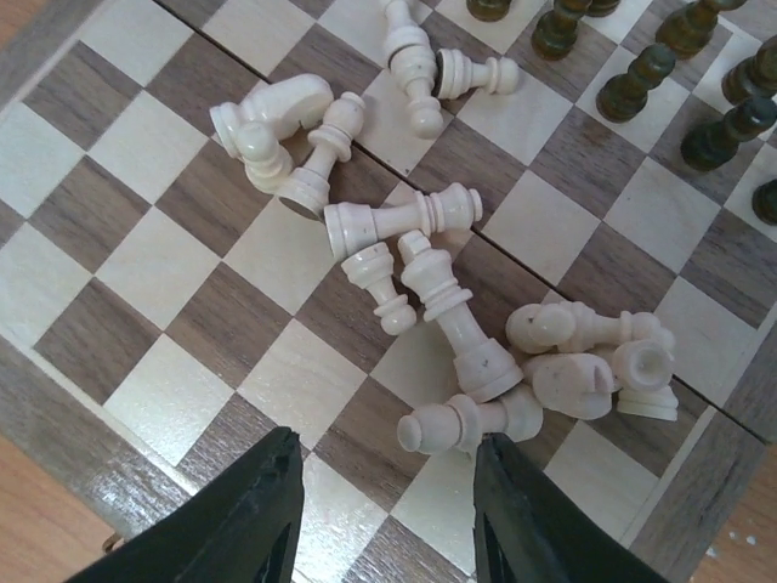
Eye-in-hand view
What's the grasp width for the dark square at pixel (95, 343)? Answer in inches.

around 1 inch

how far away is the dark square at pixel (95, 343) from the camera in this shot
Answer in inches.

around 6 inches

